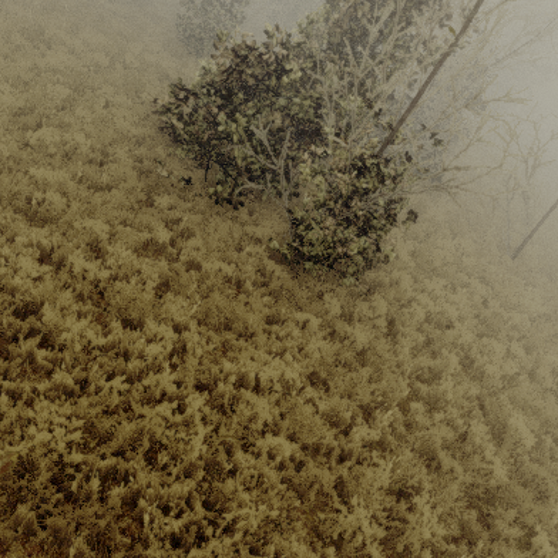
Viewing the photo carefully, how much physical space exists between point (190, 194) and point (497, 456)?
755cm

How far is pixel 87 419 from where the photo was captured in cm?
546

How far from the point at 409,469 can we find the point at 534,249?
1370 centimetres

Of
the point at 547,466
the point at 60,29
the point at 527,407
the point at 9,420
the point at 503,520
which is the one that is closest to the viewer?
the point at 9,420

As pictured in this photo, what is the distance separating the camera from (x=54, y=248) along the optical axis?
22.9 ft

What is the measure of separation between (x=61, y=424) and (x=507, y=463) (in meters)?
6.42

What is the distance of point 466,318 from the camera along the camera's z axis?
35.4 feet

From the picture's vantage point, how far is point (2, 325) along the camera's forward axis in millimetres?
5913

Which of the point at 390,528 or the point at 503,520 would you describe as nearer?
the point at 390,528

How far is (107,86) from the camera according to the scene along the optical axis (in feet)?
41.2

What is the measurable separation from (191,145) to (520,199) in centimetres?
1924

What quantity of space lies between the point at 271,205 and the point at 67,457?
7183 mm

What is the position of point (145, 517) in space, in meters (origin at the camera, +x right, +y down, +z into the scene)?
(-1.28, 2.27, 4.76)

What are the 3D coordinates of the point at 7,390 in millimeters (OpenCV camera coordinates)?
(-3032, 1209, 5422)

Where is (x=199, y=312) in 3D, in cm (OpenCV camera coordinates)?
(-124, 48, 741)

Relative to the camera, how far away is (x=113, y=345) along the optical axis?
251 inches

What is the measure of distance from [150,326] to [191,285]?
3.76ft

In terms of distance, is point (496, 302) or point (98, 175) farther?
point (496, 302)

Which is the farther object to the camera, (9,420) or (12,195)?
(12,195)

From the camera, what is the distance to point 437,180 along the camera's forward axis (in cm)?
1781

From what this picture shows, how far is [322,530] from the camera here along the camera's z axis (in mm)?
5761

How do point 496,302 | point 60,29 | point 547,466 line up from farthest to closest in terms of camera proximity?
point 60,29 > point 496,302 > point 547,466

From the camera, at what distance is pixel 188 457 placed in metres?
5.41
